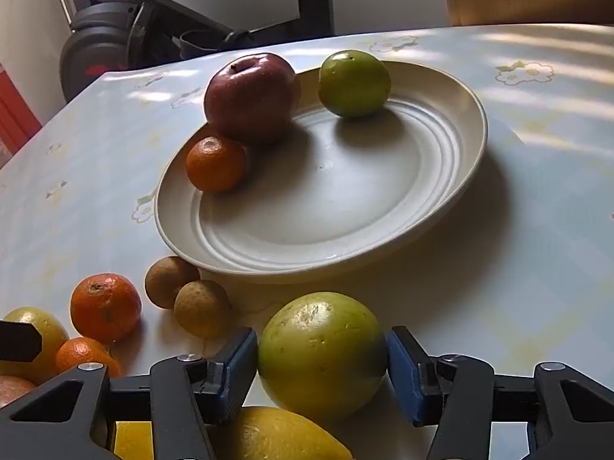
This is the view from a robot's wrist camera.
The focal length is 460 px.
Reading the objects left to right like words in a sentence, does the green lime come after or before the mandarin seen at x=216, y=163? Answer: after
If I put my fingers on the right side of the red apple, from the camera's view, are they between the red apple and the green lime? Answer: yes
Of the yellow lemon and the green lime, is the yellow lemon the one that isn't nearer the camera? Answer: no
